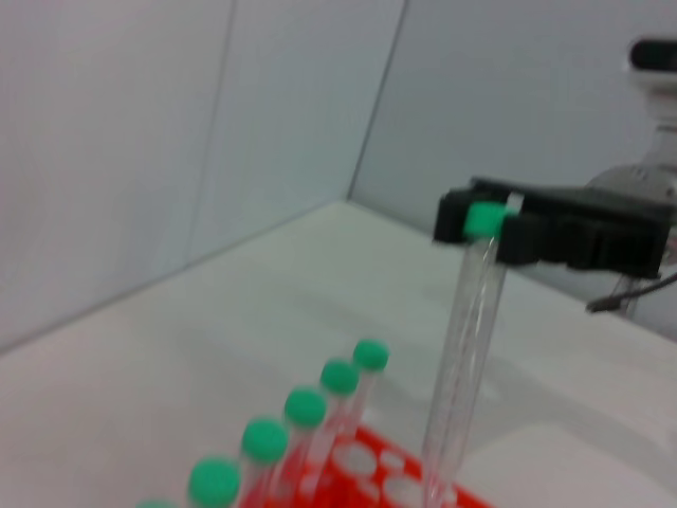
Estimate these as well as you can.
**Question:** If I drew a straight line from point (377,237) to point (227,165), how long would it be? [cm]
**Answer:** roughly 28.6 centimeters

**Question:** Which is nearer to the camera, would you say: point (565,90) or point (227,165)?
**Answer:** point (227,165)

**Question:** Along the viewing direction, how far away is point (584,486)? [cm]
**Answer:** roughly 50.4 centimeters

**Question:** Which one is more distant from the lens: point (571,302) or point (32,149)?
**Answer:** point (571,302)

